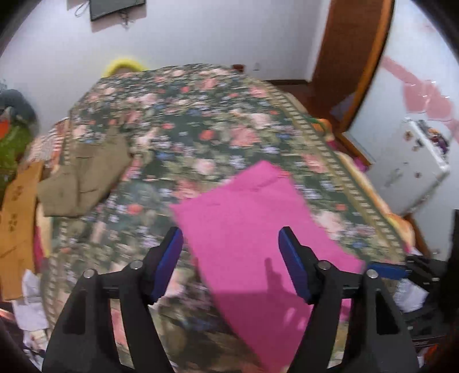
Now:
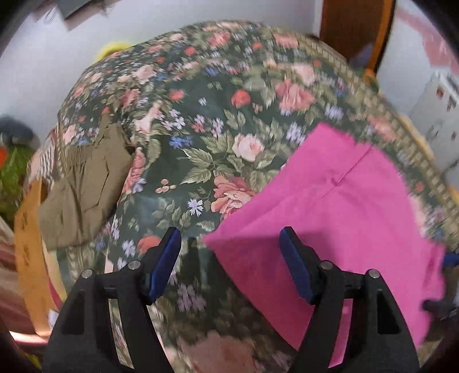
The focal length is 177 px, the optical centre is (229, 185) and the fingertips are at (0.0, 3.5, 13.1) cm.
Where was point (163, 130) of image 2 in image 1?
[155, 147]
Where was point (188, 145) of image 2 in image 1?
[168, 159]
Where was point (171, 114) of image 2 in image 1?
[162, 138]
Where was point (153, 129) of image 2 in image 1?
[148, 145]
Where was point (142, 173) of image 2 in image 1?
[137, 169]
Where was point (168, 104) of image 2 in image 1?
[160, 131]
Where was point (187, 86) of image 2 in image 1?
[175, 120]
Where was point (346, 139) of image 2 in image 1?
[275, 168]
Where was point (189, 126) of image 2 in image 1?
[171, 148]
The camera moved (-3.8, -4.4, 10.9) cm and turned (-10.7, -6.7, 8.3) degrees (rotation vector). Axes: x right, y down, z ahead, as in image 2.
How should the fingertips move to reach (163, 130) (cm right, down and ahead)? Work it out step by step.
Same point in image 1: (155, 147)
Lens distortion: small
Without the rotation = (155, 147) rotated by (10.7, 6.7, -8.3) degrees = (168, 123)
Disparity in y = 123 − 130 = -7 px, too small to triangulate
Depth ≈ 18.0 cm
Right of the camera ≈ -7.3 cm
Down from the camera ≈ -6.0 cm
From the fingertips = (right, down, depth) − fingertips = (-7.3, -6.0, 18.0) − (0.0, 3.5, 13.1) = (-7.3, -9.5, 4.9) cm
If I closed now, would that point be between the fingertips? no
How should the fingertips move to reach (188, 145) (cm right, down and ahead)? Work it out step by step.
Same point in image 1: (168, 159)
Lens distortion: small
Without the rotation = (168, 159) rotated by (10.7, 6.7, -8.3) degrees = (183, 133)
Disparity in y = 133 − 145 = -12 px
Pixels from centre = 133 − 185 = -52 px
Depth = (focal length × move down − pixels from centre × move ahead) / disparity = (177 × (-4.4) − (-52) × 10.9) / (-12) = (-778.8 − (-566.8)) / (-12) = -212 / (-12) = 17.7 cm
Right of the camera ≈ -4.4 cm
Down from the camera ≈ -4.1 cm
From the fingertips = (right, down, depth) − fingertips = (-4.4, -4.1, 17.7) − (0.0, 3.5, 13.1) = (-4.4, -7.6, 4.6) cm
If I closed now, would that point be between the fingertips? no
